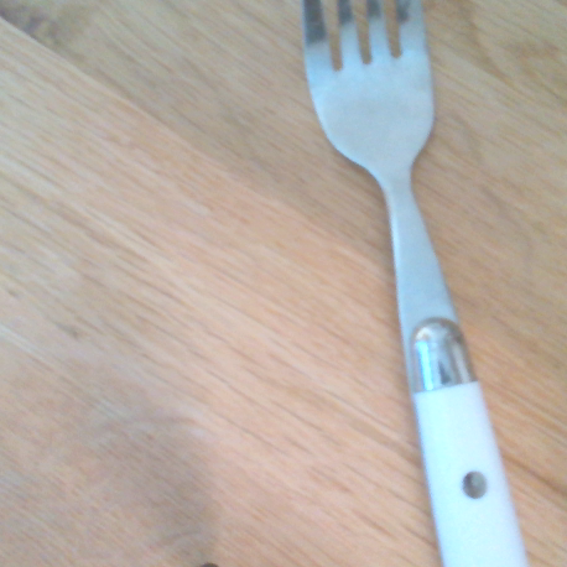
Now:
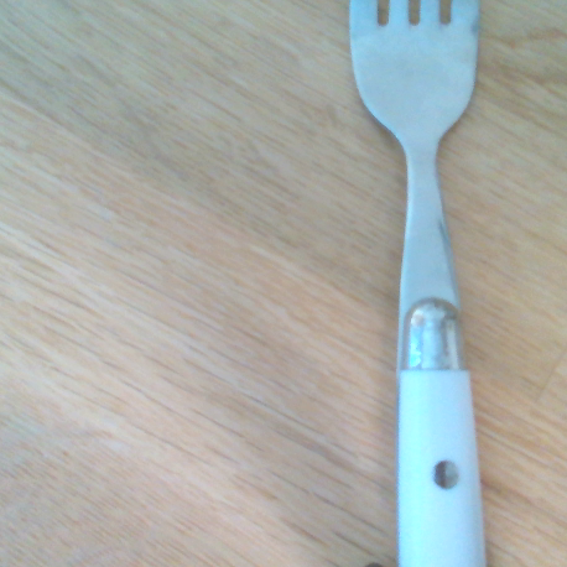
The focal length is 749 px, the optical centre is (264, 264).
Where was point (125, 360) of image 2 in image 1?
[212, 351]
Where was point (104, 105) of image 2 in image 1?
[204, 108]
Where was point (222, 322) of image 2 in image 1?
[306, 320]
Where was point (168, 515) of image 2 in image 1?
[247, 501]
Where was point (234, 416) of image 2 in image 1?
[314, 410]
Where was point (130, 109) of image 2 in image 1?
[228, 113]
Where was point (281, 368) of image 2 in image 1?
[361, 367]
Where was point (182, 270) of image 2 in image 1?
[270, 268]
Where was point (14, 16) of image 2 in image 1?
[122, 19]
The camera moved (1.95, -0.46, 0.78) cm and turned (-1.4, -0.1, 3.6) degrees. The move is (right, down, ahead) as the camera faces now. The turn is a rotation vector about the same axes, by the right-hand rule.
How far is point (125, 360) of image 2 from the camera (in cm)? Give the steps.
Match in image 1: (212, 351)
Lens distortion: small
Corrected for the turn = (212, 351) rotated by (1.4, 0.1, -3.6) degrees = (218, 336)
Disparity in x = 218 - 125 = 93 px
Pixels from centre = 218 - 264 = -46 px
Depth = (focal length * move right - pixels from centre * move ahead) / disparity = (749 * 1.95 - (-46) * 0.78) / 93 = (1460.55 - (-35.88)) / 93 = 1496.43 / 93 = 16.1 cm
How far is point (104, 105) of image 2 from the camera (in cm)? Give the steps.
Match in image 1: (204, 108)
Lens distortion: small
Corrected for the turn = (204, 108) rotated by (1.4, 0.1, -3.6) degrees = (195, 93)
Disparity in x = 195 - 104 = 91 px
Pixels from centre = 195 - 264 = -69 px
Depth = (focal length * move right - pixels from centre * move ahead) / disparity = (749 * 1.95 - (-69) * 0.78) / 91 = (1460.55 - (-53.82)) / 91 = 1514.37 / 91 = 16.6 cm
